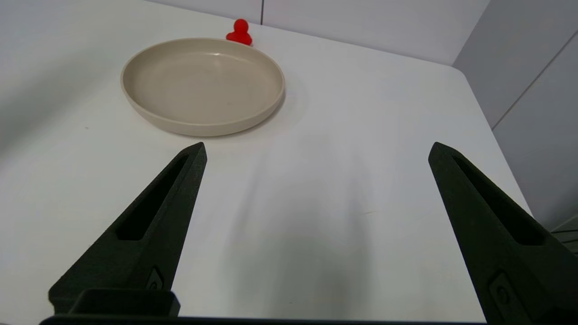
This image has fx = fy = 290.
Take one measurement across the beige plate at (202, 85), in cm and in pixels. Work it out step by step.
Real span ≈ 20.5 cm
Edge pixels: (122, 87), (285, 87)
Span in the image = 285 − 122 = 163 px
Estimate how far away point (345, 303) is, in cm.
23.7
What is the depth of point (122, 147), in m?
0.324
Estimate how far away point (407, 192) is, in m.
0.334
